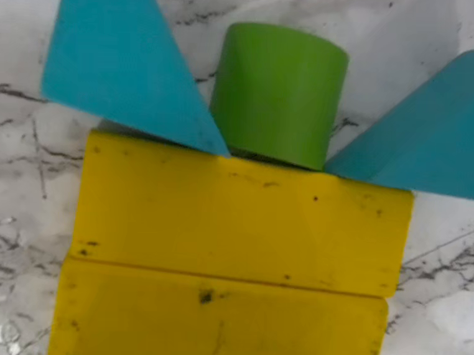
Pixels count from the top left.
Question: What's the actual width across the green stub?
Answer: roughly 3.3 centimeters

